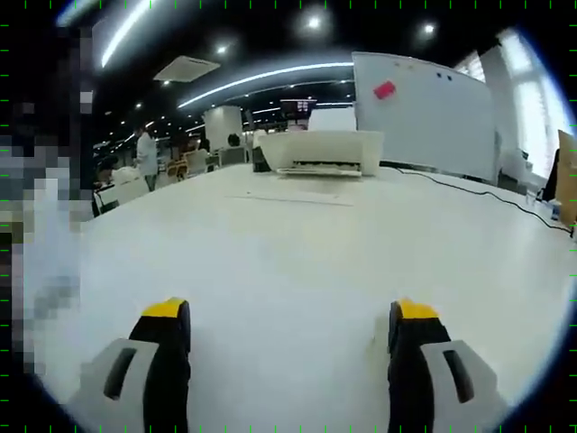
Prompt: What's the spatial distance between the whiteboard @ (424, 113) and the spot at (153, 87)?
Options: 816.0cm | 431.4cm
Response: 431.4cm

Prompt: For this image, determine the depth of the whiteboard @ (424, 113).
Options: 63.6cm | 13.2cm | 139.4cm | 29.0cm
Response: 63.6cm

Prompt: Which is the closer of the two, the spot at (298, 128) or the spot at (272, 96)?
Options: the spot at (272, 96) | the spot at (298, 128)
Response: the spot at (298, 128)

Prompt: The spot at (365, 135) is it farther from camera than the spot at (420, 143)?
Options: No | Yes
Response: No

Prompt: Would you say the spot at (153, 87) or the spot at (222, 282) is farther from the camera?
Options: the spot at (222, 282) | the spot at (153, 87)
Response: the spot at (153, 87)

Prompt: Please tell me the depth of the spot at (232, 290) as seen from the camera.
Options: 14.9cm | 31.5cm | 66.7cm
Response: 14.9cm

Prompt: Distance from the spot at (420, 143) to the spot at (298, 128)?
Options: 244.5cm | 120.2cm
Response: 244.5cm

